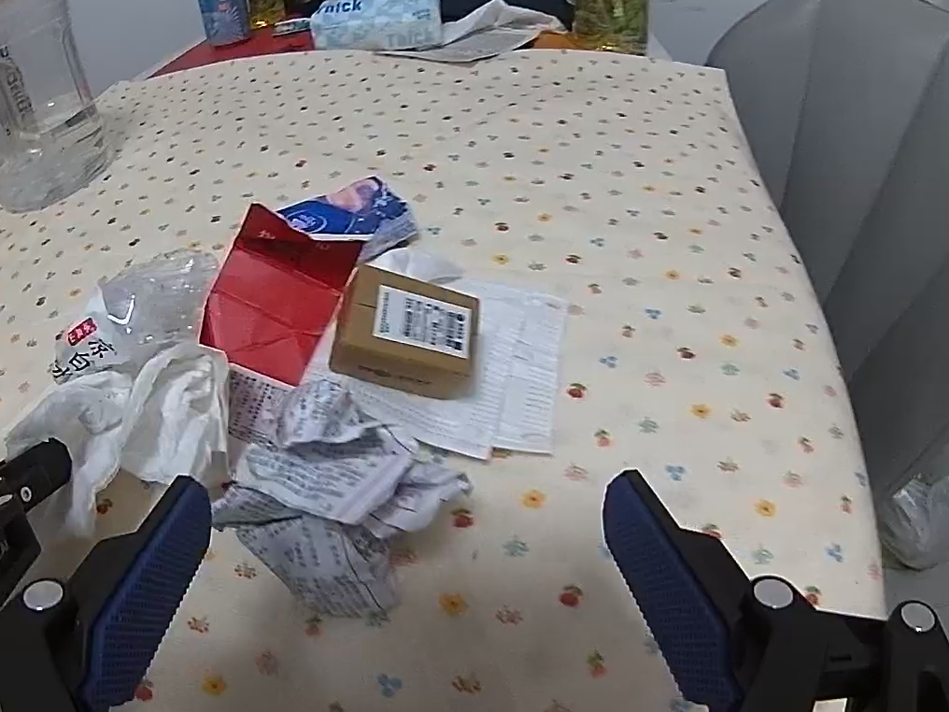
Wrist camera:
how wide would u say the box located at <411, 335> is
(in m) 0.049 metres.
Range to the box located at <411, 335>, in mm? 191 millimetres.
